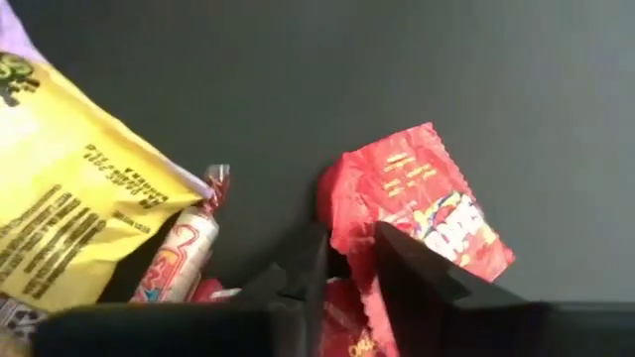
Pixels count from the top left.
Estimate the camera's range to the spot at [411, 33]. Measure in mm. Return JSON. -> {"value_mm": 170}
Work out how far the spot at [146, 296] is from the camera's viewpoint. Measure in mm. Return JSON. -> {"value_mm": 81}
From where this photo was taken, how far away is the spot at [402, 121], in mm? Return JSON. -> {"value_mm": 147}
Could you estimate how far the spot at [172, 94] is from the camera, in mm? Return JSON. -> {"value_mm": 110}
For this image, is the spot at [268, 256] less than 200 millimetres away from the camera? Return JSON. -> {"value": true}
